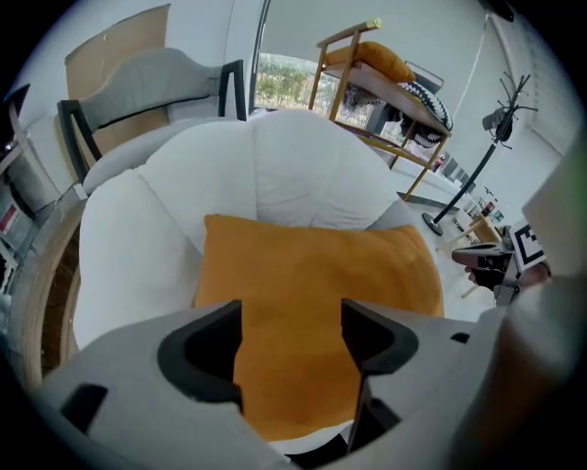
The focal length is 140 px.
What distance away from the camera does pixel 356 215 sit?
37.0 centimetres

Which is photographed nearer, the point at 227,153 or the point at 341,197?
the point at 227,153

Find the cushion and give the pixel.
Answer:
(313, 304)

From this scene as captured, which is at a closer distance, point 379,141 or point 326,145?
point 326,145

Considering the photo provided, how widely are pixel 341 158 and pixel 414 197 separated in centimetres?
139.2

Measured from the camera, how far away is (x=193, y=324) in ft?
0.156

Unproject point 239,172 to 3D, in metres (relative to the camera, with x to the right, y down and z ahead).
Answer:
(-0.113, -0.133, 0.266)

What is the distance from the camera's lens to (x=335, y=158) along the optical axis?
1.039 ft

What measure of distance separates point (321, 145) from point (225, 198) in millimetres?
257

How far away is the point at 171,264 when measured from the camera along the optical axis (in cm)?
23.3

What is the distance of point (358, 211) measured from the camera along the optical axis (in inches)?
14.46

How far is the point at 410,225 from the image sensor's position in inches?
13.38

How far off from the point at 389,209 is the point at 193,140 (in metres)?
0.529

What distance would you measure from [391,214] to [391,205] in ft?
0.109

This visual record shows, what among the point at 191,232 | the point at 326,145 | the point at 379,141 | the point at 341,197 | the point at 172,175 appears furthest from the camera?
the point at 379,141

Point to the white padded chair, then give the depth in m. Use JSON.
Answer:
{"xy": [275, 166], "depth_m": 0.297}

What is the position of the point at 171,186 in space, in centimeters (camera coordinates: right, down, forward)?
(-22.0, -8.8, 19.5)

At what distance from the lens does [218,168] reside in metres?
0.236

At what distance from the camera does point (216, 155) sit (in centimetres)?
22.5
